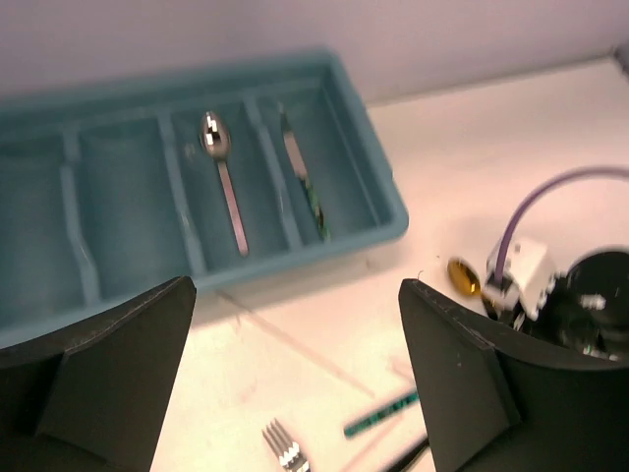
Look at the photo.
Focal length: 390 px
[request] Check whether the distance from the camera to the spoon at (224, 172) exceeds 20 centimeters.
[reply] Yes.
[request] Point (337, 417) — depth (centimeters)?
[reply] 46.3
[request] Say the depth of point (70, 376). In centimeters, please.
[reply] 7.4
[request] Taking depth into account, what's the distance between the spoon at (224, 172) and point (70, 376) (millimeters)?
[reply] 498
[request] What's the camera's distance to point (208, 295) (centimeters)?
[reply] 50.1
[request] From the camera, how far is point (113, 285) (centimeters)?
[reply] 47.4
